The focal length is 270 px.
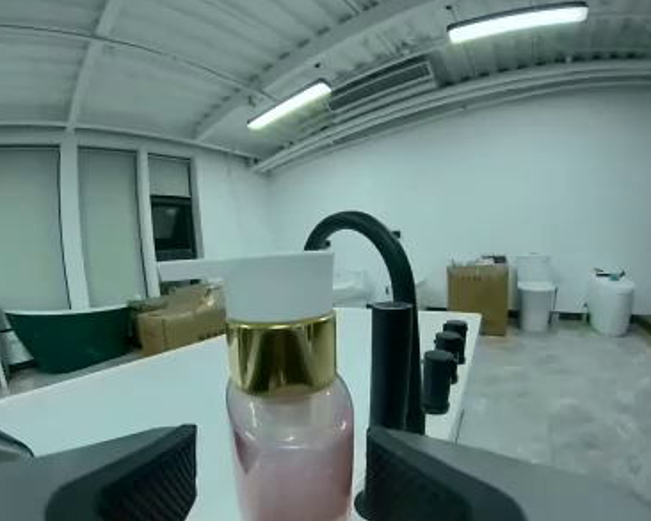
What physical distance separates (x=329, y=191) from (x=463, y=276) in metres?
2.274

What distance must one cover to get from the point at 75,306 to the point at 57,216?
1.043 m

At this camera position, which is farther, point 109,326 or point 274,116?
point 274,116

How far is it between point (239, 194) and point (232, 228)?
57.8cm

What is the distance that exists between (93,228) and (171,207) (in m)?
1.096

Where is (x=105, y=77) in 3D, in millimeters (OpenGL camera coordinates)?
(-1867, 1784, -1759)

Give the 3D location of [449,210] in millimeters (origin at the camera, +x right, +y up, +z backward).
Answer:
(1396, 579, -3021)

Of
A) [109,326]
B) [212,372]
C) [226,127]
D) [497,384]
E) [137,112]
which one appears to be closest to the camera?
[212,372]

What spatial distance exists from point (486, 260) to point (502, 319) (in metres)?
0.839

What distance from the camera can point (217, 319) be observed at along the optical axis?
2008mm

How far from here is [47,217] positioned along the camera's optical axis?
6.456 feet

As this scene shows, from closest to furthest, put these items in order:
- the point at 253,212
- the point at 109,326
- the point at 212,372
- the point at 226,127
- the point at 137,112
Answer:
1. the point at 212,372
2. the point at 109,326
3. the point at 137,112
4. the point at 226,127
5. the point at 253,212

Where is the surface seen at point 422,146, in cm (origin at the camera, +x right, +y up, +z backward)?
(116.3, 135.6, -315.0)

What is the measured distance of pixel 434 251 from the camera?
313.0 cm

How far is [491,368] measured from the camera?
1.507 m

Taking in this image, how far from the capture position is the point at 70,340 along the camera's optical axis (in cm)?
156.3

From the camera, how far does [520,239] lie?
8.538 feet

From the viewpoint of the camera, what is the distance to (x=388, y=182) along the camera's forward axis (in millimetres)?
3412

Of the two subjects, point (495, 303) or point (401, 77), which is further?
point (401, 77)

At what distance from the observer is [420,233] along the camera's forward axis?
3.213 metres

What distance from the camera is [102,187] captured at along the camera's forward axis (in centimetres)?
250.1

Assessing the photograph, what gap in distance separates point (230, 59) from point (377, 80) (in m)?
1.440

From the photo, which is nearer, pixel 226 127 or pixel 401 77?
pixel 401 77
